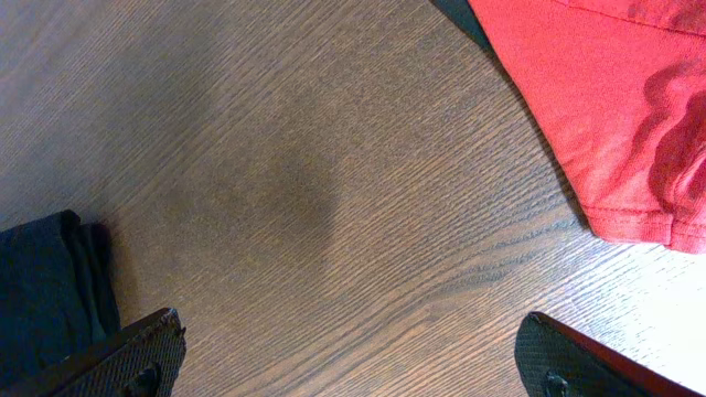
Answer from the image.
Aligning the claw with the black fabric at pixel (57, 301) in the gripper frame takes 216 mm left and 107 mm down.
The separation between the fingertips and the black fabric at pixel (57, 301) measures 275 mm.
